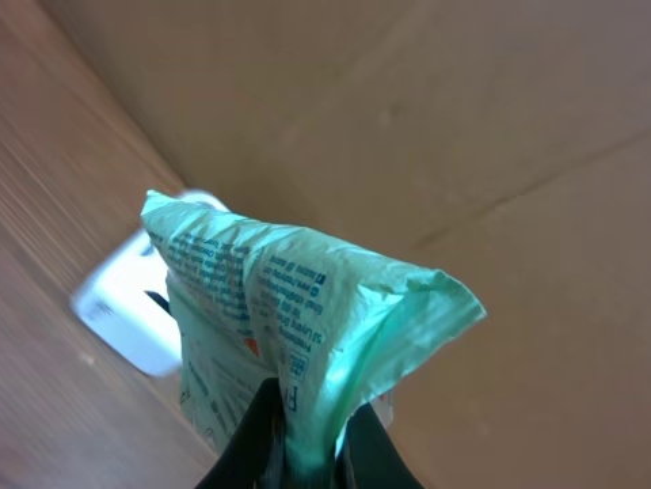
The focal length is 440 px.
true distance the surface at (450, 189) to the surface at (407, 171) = 3 cm
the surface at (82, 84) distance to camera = 42 cm
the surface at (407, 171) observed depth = 33 cm
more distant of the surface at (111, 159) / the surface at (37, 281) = the surface at (111, 159)
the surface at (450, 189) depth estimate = 32 cm
